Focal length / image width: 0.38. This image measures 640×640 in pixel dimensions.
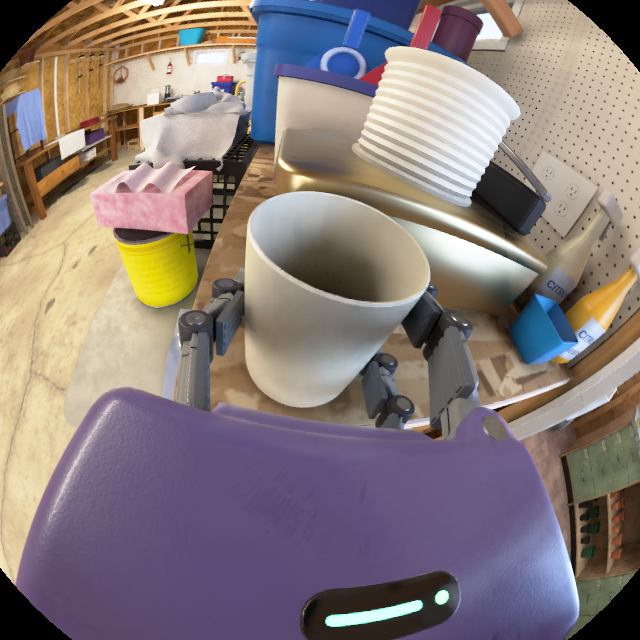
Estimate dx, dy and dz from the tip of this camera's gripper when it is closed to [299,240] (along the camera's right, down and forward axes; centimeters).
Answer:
(-1.0, -3.9, -0.8)

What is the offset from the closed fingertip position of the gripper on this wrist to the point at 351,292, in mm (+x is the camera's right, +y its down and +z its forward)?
(24, -11, 18)

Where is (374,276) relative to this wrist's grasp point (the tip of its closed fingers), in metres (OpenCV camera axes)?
(0.036, -0.019, -0.003)

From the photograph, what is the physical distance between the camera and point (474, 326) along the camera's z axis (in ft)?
0.861

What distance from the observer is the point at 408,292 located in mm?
111

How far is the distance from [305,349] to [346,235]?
3.08 inches

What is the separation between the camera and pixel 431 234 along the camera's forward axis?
176 mm

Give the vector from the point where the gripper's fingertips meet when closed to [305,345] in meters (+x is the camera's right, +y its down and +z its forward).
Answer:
(-0.003, 0.017, -0.054)

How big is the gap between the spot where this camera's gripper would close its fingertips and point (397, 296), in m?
0.049

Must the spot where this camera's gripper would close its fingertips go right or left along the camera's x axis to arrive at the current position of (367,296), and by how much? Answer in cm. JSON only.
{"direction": "right", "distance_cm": 3.3}

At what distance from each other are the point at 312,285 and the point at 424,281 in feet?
0.315

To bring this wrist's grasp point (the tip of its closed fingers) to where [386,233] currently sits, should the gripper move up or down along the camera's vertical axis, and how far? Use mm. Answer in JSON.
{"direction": "up", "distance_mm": 39}

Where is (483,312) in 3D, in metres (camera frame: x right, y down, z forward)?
(0.219, -0.010, 0.277)

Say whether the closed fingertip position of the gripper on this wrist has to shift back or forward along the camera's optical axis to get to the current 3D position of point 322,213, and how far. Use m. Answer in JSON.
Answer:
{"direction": "back", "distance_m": 0.019}

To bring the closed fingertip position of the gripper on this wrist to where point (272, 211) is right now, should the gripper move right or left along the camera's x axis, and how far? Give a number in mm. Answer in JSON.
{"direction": "left", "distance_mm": 20}

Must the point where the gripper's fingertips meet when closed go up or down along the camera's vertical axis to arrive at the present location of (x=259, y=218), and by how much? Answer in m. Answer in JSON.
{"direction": "up", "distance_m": 0.037}

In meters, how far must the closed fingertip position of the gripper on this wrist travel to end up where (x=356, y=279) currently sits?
0.034

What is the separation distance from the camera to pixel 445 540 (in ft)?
0.063

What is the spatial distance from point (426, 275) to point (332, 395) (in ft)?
0.303

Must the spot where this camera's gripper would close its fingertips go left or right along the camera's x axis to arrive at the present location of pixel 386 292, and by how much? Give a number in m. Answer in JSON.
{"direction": "right", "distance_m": 0.041}
